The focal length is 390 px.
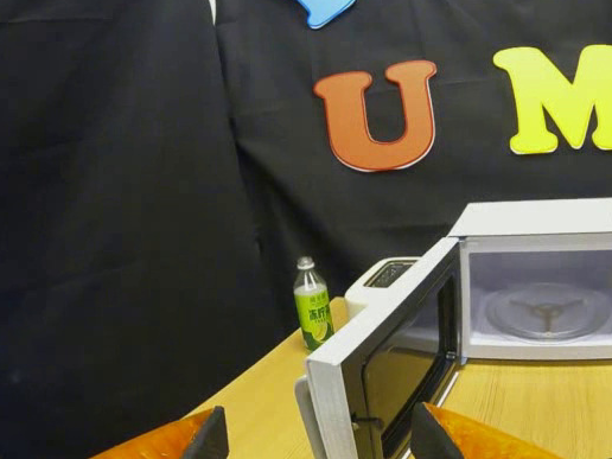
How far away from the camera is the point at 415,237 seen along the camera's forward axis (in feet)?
2.79

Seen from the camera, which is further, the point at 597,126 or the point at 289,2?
the point at 289,2

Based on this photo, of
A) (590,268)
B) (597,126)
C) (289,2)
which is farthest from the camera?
(289,2)

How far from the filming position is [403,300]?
0.34 m

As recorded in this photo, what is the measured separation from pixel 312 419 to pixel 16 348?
0.74 m

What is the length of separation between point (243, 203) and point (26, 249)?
559mm

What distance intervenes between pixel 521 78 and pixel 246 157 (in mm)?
718

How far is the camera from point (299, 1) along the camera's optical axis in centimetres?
84.9

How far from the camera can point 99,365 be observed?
74.4 centimetres

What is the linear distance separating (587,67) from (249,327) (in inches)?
44.99

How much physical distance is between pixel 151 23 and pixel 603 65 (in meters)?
1.09

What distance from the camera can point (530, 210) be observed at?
1.856 feet

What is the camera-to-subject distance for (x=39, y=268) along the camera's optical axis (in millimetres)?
666

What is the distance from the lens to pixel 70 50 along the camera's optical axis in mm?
653

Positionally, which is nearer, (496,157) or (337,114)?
(496,157)

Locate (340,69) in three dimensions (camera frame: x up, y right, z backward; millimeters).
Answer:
(449, 81, -856)

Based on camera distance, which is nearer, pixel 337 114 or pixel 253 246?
pixel 337 114

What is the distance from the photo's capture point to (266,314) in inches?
40.47

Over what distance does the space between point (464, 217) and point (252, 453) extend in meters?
0.53

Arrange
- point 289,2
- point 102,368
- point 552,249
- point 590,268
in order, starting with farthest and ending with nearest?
1. point 289,2
2. point 102,368
3. point 590,268
4. point 552,249

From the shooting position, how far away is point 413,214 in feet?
2.77

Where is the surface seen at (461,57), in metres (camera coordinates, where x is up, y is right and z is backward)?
(0.454, 0.350, -0.736)

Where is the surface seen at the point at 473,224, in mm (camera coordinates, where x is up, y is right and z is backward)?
(10, 254, -534)
